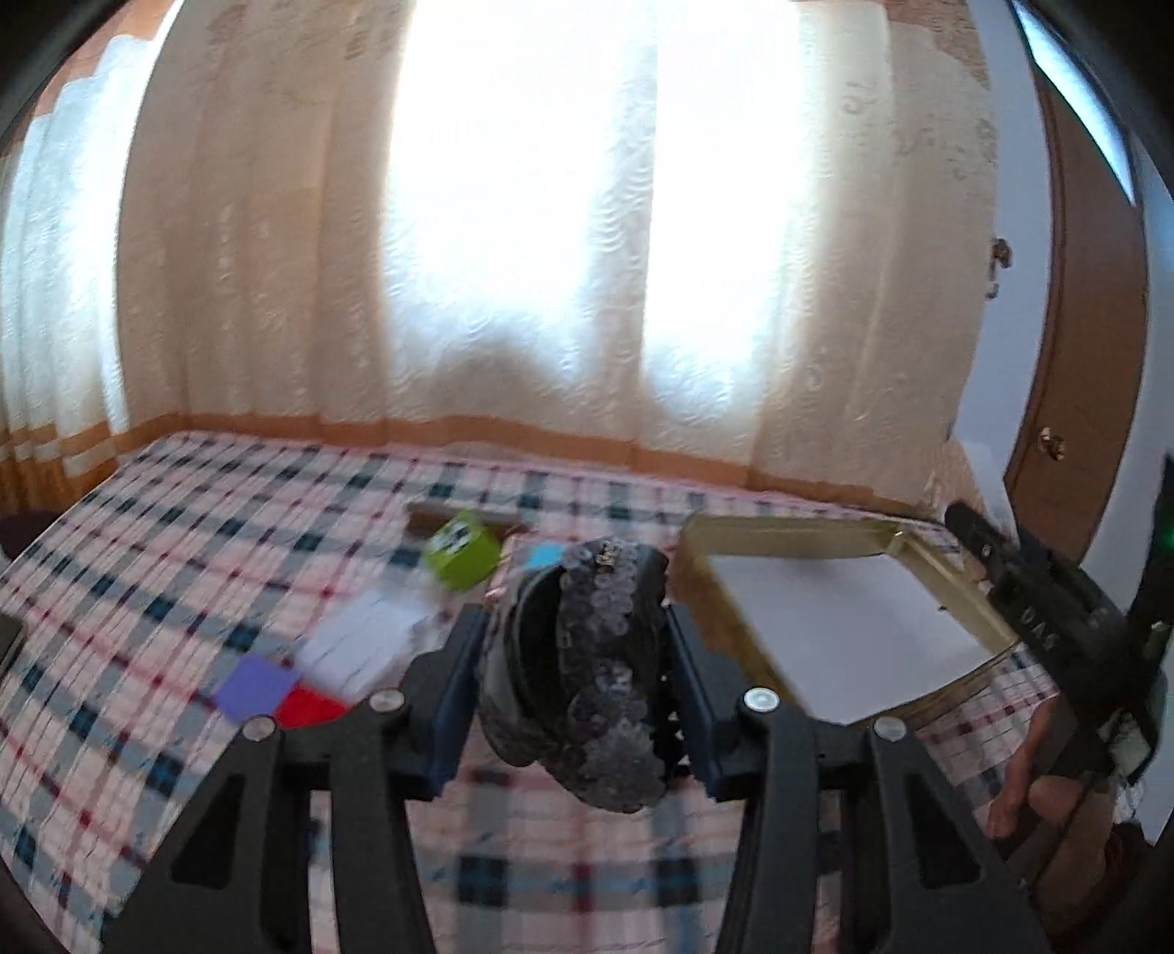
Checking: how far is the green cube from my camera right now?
0.276 meters
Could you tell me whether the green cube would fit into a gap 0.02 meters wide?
no
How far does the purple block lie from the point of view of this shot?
0.172 meters
